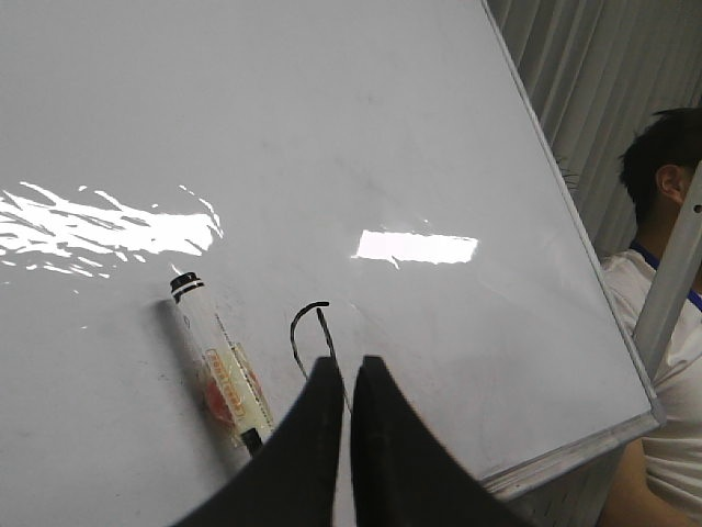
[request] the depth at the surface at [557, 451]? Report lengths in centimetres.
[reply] 46 centimetres
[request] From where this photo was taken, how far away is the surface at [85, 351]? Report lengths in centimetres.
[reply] 24 centimetres
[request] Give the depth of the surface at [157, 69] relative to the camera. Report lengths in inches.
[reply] 13 inches
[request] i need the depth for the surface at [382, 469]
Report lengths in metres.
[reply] 0.07 metres
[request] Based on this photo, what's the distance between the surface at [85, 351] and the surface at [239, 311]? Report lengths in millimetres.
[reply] 83 millimetres
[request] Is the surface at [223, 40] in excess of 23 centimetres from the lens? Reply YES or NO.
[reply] YES
